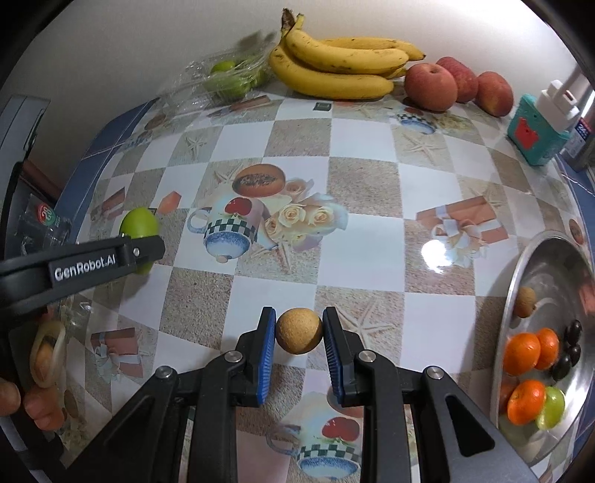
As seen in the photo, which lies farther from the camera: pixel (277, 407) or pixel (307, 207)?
pixel (307, 207)
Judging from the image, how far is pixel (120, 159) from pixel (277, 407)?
roughly 40.8 centimetres
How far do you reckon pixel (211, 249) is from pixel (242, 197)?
The distance is about 5.5 centimetres.
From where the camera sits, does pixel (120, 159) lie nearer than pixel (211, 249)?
No.
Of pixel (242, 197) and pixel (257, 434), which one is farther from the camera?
Pixel (242, 197) is further away.
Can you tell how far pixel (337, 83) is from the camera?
Depth: 21.3 centimetres.
